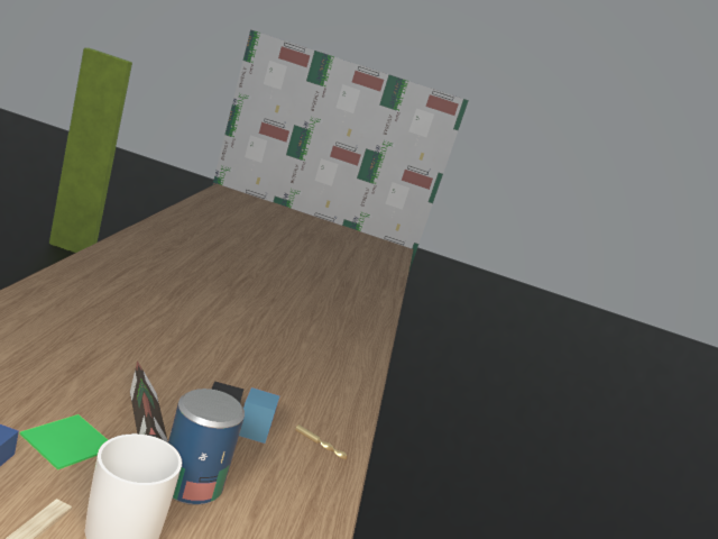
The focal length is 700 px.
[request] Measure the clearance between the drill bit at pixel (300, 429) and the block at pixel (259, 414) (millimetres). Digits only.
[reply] 35
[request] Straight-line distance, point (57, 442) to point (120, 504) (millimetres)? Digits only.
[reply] 192
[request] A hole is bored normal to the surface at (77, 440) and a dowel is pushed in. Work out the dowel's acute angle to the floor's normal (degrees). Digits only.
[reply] 0
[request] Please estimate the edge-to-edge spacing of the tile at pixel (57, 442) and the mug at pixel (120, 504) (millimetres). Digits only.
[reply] 77
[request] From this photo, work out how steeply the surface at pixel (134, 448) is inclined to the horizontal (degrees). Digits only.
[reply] 90
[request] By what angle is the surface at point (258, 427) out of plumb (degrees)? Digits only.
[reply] 0
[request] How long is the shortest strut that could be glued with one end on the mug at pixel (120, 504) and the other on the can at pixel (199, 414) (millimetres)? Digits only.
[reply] 8
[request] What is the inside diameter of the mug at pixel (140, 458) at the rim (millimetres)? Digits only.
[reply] 74
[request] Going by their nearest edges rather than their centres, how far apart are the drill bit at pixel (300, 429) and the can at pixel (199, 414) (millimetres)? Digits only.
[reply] 166
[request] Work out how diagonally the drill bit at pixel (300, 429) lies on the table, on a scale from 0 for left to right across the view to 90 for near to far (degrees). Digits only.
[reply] 30
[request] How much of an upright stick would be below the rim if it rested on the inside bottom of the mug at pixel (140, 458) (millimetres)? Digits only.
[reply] 87
